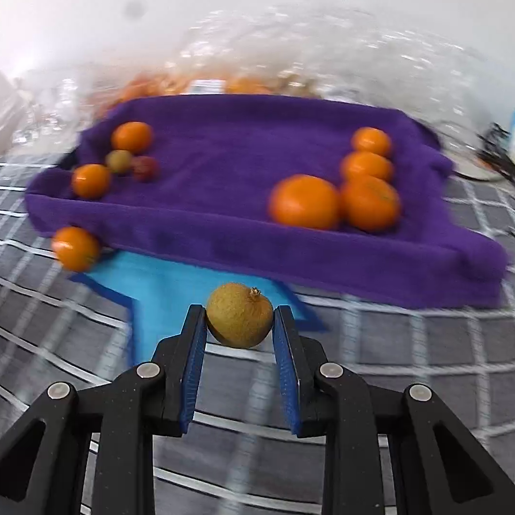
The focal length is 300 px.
the depth move for the brownish-green fruit at <240, 316> to reach the plush purple towel at <221, 150>, relative to the camera, is farther
For the plush purple towel at <221, 150> versus the brownish-green fruit at <240, 316> in the camera frame, the vertical direction is up.
